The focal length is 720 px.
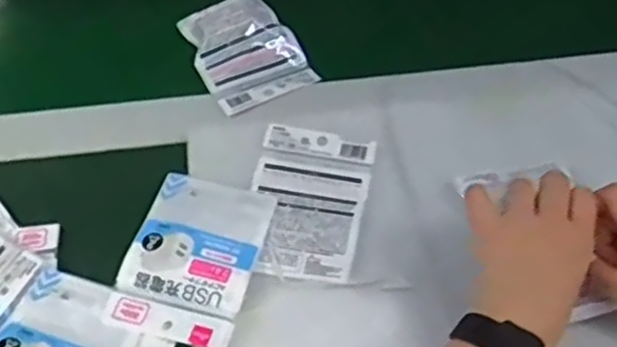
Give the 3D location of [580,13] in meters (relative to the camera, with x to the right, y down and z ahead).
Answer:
(0.473, -0.278, 1.262)

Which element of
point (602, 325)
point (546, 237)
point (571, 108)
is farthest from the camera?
point (571, 108)

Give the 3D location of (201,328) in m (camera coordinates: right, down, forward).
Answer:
(-0.079, 0.114, 0.530)

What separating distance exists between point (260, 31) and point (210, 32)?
49 millimetres

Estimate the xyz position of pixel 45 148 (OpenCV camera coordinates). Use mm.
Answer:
(-233, -22, 641)

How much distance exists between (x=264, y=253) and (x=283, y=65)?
0.20 metres

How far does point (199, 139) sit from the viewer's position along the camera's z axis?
0.64 metres

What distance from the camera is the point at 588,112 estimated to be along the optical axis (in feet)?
2.15

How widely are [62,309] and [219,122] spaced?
212mm

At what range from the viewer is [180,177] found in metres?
0.61

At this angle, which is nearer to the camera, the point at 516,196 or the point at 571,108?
the point at 516,196

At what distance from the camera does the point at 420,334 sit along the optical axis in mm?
527

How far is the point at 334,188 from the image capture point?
600mm

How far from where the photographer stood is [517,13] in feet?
4.45

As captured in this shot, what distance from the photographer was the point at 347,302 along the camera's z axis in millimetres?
545

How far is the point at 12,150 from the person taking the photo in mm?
643

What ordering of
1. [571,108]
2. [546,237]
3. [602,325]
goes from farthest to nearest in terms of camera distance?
[571,108] > [602,325] > [546,237]

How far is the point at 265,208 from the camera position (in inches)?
23.09

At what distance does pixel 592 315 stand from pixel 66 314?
38.9 centimetres

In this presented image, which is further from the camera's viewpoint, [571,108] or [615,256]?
[571,108]

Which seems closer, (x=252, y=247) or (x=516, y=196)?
(x=516, y=196)

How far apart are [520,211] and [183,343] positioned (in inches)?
10.15

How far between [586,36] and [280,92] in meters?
0.85
